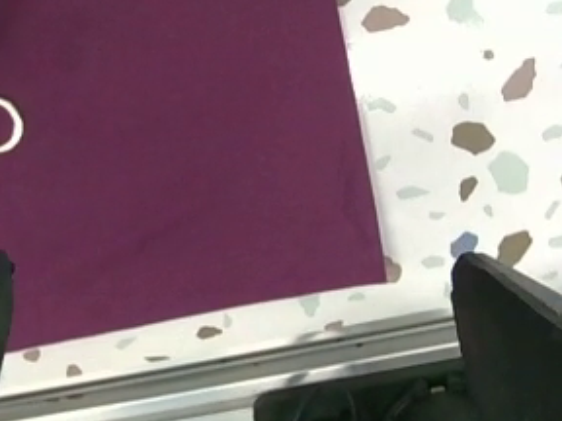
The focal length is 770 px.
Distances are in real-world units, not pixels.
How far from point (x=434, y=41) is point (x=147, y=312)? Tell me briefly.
A string stretched from point (x=147, y=312) to point (x=434, y=41) would measure 19.9cm.
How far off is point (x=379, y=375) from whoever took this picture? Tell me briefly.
Point (x=379, y=375) has a depth from the camera of 42.6cm.
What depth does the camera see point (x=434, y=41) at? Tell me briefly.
From the lens, point (x=434, y=41) is about 35.9cm away.
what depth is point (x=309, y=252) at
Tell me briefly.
Point (x=309, y=252) is at a depth of 39.4cm.
